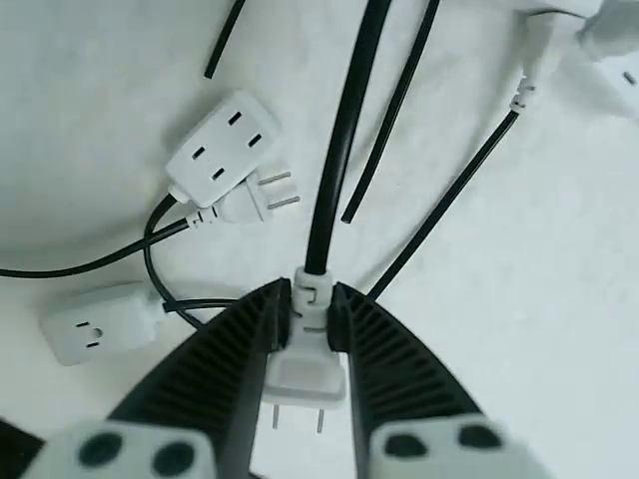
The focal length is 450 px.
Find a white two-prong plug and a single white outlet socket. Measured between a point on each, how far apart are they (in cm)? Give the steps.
White two-prong plug: pixel (300, 374), depth ≈ 12.9 cm
Single white outlet socket: pixel (91, 334), depth ≈ 21.5 cm
Offset across the image ≈ 10.5 cm
Depth offset = 21.5 - 12.9 = 8.6 cm
Distance = √(offset across the image² + depth offset²) = √(10.5² + 8.6²) = 13.6 cm
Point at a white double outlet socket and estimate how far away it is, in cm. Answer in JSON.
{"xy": [221, 150], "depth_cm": 18.7}
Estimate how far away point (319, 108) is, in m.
0.203
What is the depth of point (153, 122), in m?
0.202
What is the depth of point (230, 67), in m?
0.195
